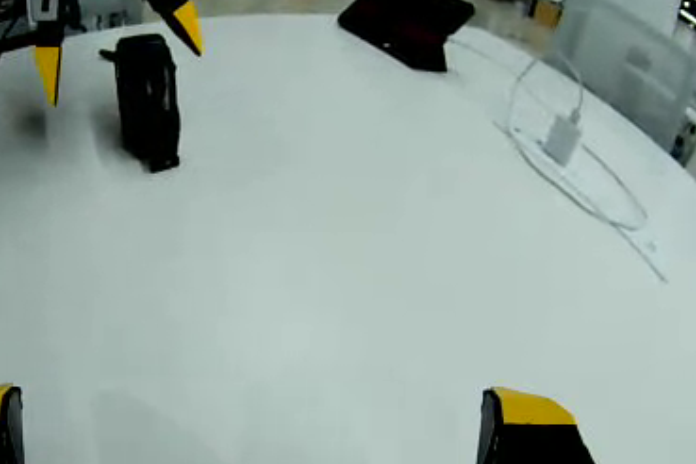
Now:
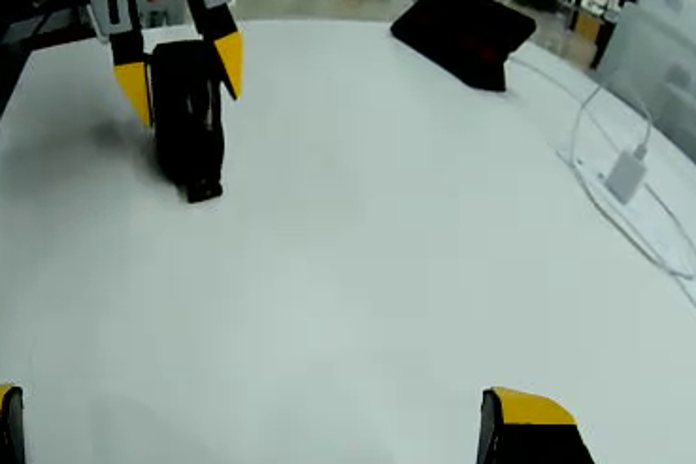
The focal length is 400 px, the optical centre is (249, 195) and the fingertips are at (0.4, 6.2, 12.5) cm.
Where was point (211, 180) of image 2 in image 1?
[170, 153]
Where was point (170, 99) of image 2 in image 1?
[132, 85]
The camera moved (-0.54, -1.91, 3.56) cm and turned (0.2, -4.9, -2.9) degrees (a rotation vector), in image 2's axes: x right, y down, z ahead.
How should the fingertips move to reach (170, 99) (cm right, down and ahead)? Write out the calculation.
Match in image 1: (132, 85)
Lens distortion: too large to triangulate
Estimated depth ≈ 25.1 cm
Right of the camera ≈ -5.1 cm
Down from the camera ≈ -6.3 cm
From the fingertips = (right, down, depth) − fingertips = (-5.1, -6.3, 25.1) − (0.4, 6.2, 12.5) = (-5.5, -12.5, 12.6) cm
Between the fingers? no
